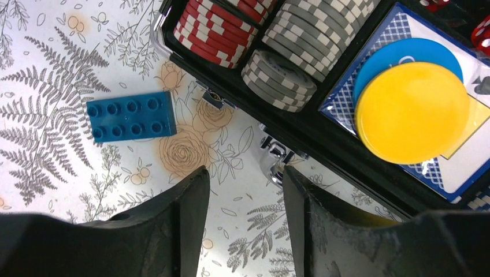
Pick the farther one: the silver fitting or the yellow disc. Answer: silver fitting
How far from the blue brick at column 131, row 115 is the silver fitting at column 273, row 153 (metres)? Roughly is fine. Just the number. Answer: 0.11
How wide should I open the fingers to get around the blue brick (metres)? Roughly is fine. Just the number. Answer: 0.03
